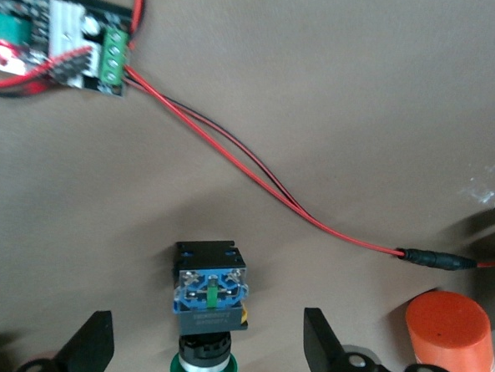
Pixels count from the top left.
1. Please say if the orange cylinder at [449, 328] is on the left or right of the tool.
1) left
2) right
2)
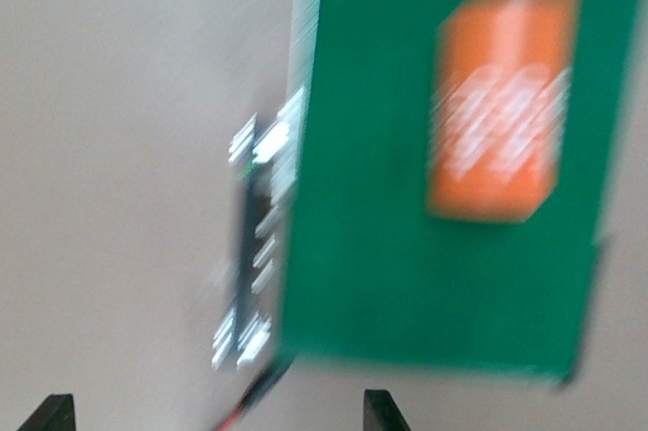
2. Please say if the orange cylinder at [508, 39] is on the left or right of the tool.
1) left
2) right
2)
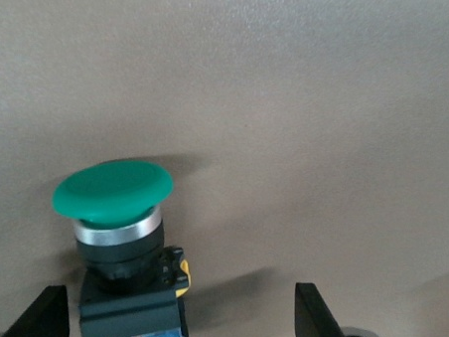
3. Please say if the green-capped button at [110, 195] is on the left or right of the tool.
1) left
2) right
1)
